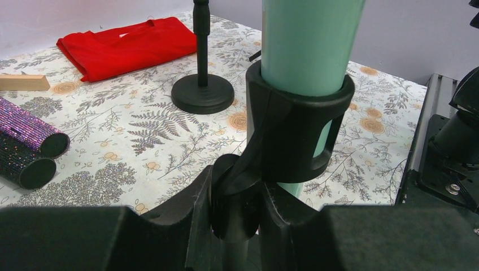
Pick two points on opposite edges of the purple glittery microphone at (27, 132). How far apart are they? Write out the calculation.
Real size ~ 3.7 cm
Opposite edges: (22, 142), (37, 117)
Size in the image = sqrt((37 - 22)**2 + (142 - 117)**2) = 29 px
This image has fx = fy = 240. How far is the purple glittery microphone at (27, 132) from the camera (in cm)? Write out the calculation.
Depth = focal length * real size / size in the image = 240 * 3.7 / 29 = 30.6 cm
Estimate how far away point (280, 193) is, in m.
0.10
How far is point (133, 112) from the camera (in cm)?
38.6
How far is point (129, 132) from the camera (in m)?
0.35
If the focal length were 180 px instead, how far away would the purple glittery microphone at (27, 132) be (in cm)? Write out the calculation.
Depth = focal length * real size / size in the image = 180 * 3.7 / 29 = 23.0 cm
